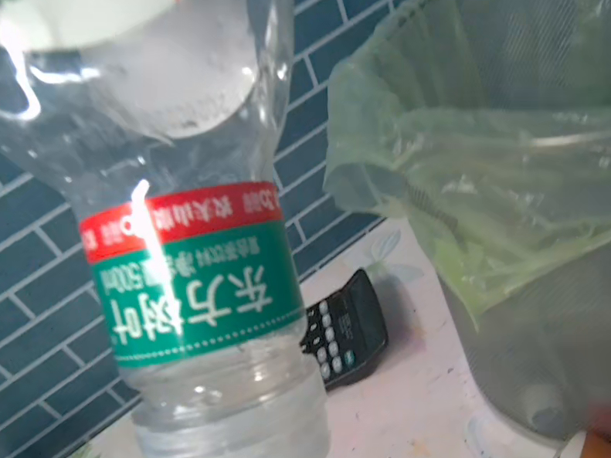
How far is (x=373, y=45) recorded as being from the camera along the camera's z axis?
36.3 centimetres

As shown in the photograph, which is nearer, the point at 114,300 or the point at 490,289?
the point at 114,300

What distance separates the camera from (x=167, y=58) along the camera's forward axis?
0.094m

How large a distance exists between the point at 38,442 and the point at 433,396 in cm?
50.1

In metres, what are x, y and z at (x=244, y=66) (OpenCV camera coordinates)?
(-0.010, -0.025, 0.099)

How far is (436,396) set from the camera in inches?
18.67

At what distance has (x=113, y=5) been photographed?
9.1 cm

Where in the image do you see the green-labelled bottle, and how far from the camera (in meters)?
(161, 201), 0.096 meters

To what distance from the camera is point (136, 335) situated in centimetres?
9.8

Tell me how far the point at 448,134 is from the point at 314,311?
39.1 cm

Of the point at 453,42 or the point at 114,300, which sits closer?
the point at 114,300

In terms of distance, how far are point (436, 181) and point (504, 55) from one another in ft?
0.824

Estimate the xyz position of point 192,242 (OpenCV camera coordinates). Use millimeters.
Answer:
(-20, 3, 96)

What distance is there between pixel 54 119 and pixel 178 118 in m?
0.020

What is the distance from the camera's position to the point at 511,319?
0.312 metres

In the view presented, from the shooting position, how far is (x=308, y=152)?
0.698 meters

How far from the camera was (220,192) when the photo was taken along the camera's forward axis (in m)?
0.099

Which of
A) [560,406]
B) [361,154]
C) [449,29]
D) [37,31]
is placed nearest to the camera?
[37,31]
